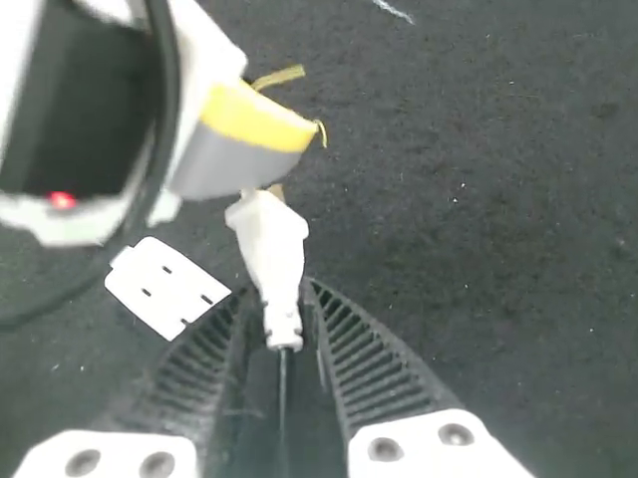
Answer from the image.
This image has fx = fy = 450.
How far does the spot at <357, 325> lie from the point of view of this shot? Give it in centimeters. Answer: 10.7
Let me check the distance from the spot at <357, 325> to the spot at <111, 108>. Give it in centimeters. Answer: 6.9
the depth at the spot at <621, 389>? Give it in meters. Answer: 0.193
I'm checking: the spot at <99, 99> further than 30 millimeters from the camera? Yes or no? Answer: yes
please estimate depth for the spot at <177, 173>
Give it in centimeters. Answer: 9.6
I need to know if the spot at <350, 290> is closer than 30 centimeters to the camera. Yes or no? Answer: yes
